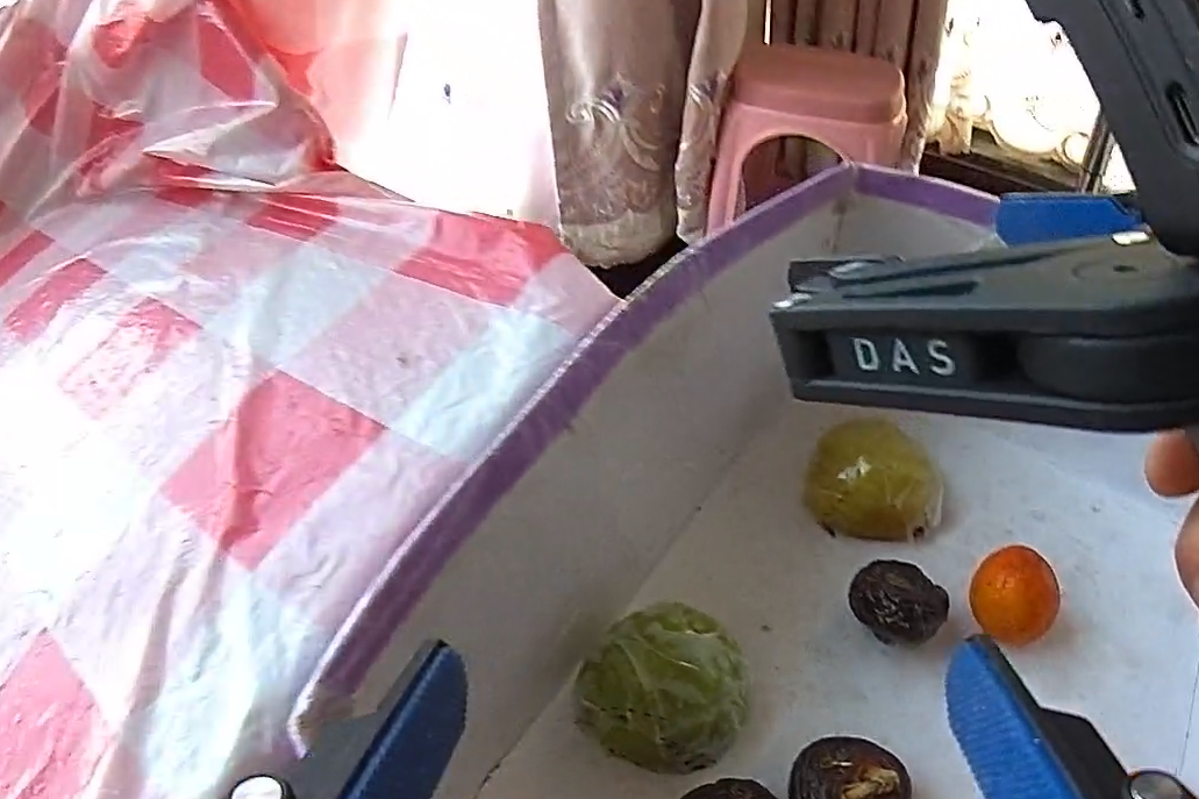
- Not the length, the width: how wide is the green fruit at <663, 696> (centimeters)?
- Just about 5.5 centimeters.
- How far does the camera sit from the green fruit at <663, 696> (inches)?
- The camera is 8.7 inches from the green fruit at <663, 696>.
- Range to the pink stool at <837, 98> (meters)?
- It's about 0.962 meters away.
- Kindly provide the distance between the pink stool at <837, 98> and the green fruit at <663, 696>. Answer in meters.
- Best guess: 0.986 meters.
